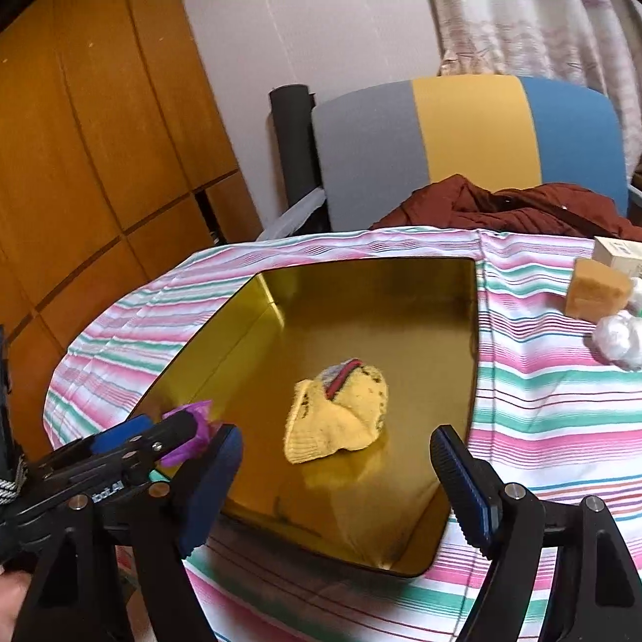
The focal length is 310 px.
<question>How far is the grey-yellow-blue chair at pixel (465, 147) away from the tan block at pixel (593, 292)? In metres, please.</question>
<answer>Approximately 0.787 m</answer>
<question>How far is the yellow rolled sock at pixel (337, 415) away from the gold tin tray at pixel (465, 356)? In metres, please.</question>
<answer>Approximately 0.134 m</answer>
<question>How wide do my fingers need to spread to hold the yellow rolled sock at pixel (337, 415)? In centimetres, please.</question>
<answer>Approximately 6.8 cm</answer>
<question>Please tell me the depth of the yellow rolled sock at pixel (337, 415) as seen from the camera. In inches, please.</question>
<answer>Approximately 7.2 in</answer>
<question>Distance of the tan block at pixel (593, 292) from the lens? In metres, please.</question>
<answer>Approximately 0.208 m</answer>
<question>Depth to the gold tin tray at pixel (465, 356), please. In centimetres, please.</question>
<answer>Approximately 25.0 cm</answer>
